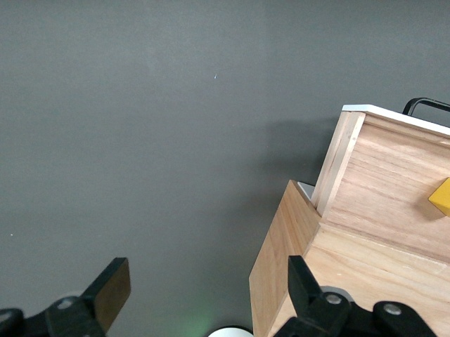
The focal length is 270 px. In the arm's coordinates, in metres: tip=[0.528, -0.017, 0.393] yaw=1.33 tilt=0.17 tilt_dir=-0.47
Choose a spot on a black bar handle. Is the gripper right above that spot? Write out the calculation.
Black bar handle: pixel (433, 103)
Spot straight below the gripper: (229, 152)
Gap right in the picture ≈ 0.293 m
Gap up in the picture ≈ 0.094 m
Picture right, in the arm's axes = (cos(yaw), sin(yaw)) = (cos(1.33), sin(1.33)) = (0.238, 0.971)
Picture up, in the arm's axes = (-sin(yaw), cos(yaw)) = (-0.971, 0.238)
Move = gap right × picture right + gap up × picture up = 0.293 × (0.238, 0.971) + 0.094 × (-0.971, 0.238) = (-0.022, 0.307) m
Goal = tip + move = (0.528, -0.017) + (-0.022, 0.307) = (0.506, 0.290) m
Distance to move = √((-0.022)² + 0.307²) = 0.308 m
Lined up (within 0.02 m)? 0.308 ≥ 0.02, so no
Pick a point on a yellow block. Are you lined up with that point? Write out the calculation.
Yellow block: pixel (439, 198)
Spot straight below the gripper: (229, 152)
Gap right in the picture ≈ 0.334 m
Gap up in the picture ≈ -0.052 m
Picture right, in the arm's axes = (cos(yaw), sin(yaw)) = (cos(1.33), sin(1.33)) = (0.238, 0.971)
Picture up, in the arm's axes = (-sin(yaw), cos(yaw)) = (-0.971, 0.238)
Move = gap right × picture right + gap up × picture up = 0.334 × (0.238, 0.971) + (-0.052) × (-0.971, 0.238) = (0.130, 0.312) m
Goal = tip + move = (0.528, -0.017) + (0.130, 0.312) = (0.658, 0.295) m
Distance to move = √(0.130² + 0.312²) = 0.338 m
Lined up (within 0.02 m)? 0.338 ≥ 0.02, so no
